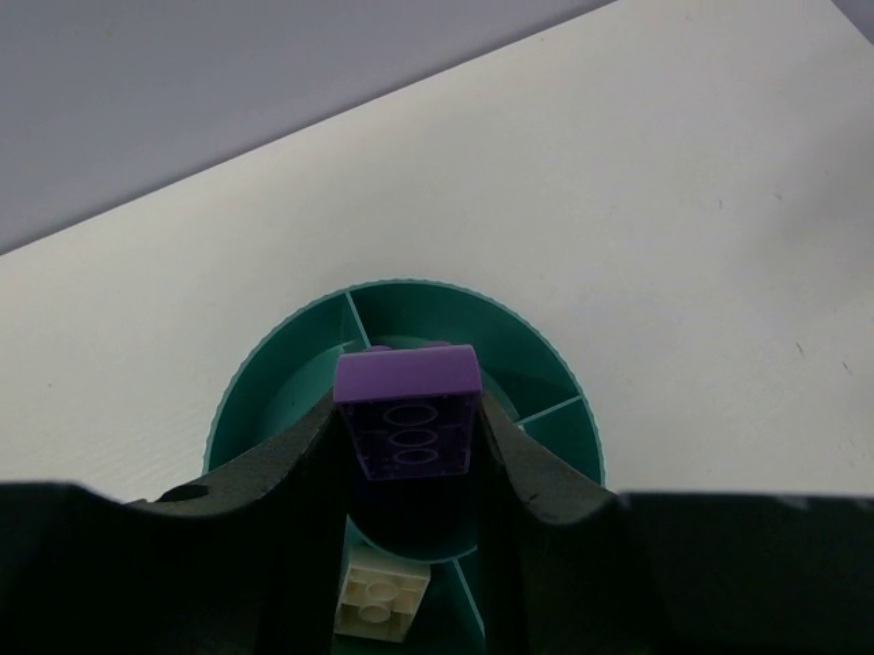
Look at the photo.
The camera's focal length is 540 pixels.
Assuming identical actual sizes, which would cover more pixels: the cream brick at (384, 601) or the purple brick at (407, 386)?
the purple brick
Which way should the camera pan to push the bowl at (273, 389) out of the frame as quickly as possible: right or left?
right
If the image is revealed gradually from the bottom up, which of the purple brick at (407, 386) or the cream brick at (384, 601) appears last?
the purple brick
